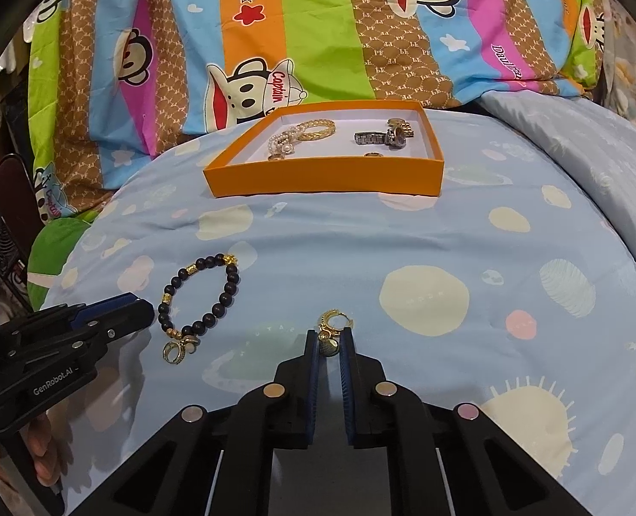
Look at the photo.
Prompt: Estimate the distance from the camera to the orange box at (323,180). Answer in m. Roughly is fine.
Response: Roughly 0.20 m

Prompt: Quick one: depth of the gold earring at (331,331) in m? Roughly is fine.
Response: Roughly 0.13 m

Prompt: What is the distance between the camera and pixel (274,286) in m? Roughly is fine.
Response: Roughly 0.15 m

